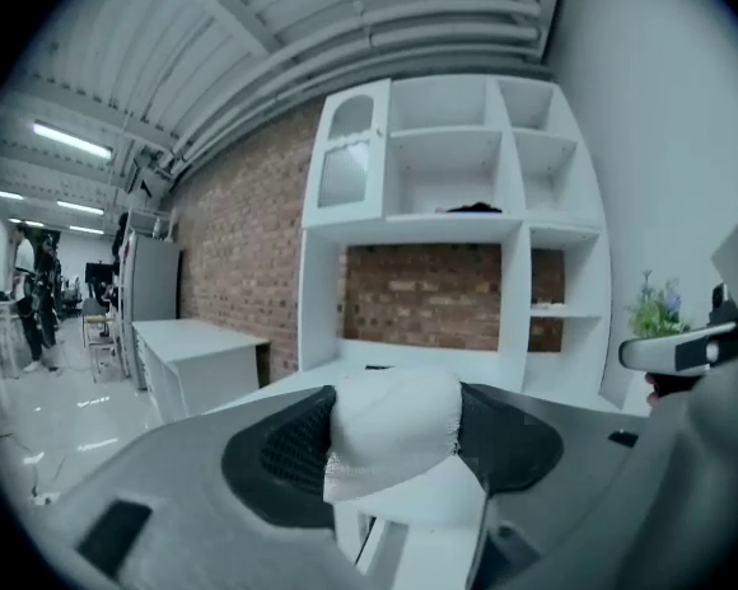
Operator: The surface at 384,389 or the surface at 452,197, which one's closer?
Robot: The surface at 384,389
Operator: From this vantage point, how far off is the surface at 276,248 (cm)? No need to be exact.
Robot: Roughly 109 cm
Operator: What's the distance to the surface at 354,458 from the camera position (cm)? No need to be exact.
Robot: Roughly 8 cm
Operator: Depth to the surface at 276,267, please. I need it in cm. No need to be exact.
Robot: Roughly 109 cm
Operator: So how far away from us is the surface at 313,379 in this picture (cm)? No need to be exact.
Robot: Roughly 60 cm
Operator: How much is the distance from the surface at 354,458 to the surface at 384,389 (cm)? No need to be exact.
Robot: Roughly 4 cm
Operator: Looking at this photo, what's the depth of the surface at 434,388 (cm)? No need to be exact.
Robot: Roughly 8 cm
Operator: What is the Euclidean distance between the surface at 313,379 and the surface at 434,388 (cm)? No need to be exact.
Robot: Roughly 60 cm
